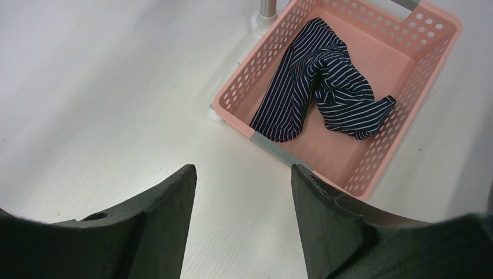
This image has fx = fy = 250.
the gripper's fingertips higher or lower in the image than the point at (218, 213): Higher
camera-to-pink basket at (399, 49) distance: 16 inches
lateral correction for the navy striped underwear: 4 inches to the right
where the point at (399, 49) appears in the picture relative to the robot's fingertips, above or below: Above
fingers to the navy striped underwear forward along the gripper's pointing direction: 7 inches
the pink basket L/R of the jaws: Right
